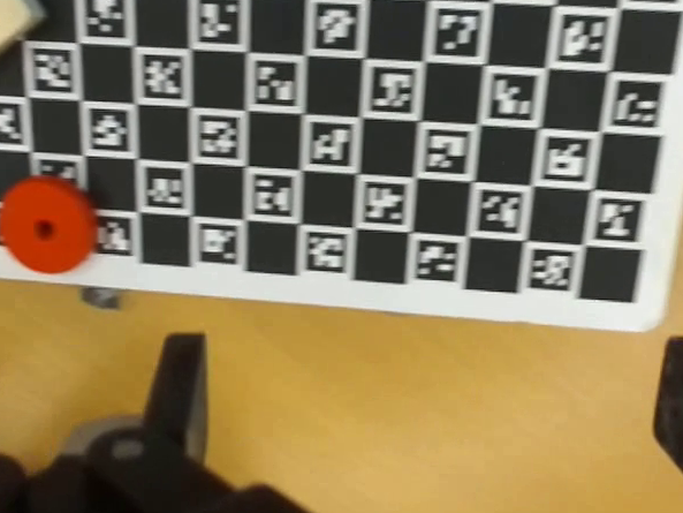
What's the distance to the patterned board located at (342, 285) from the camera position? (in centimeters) roughly 31.2 cm
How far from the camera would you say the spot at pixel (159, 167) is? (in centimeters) roughly 30.1 cm
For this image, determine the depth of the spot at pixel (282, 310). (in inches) roughly 13.4 in
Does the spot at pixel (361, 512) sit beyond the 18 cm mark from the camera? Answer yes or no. yes
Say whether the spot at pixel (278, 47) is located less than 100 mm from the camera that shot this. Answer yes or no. no
